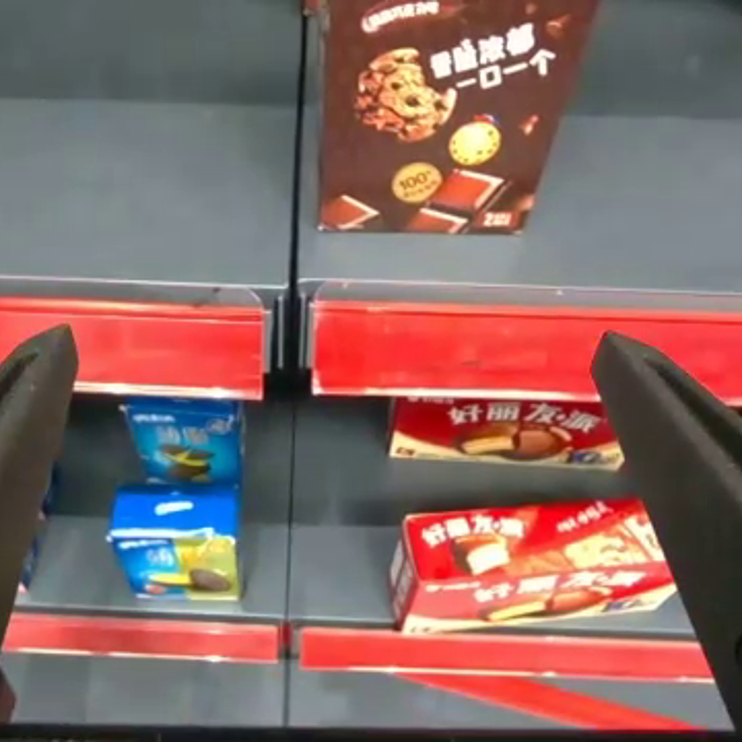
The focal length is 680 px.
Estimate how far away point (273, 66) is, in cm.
40.1
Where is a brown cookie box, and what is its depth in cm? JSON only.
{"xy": [448, 71], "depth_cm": 25.2}
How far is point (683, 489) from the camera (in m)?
0.097
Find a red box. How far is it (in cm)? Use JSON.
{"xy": [534, 563], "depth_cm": 52.7}
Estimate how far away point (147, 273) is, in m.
0.288
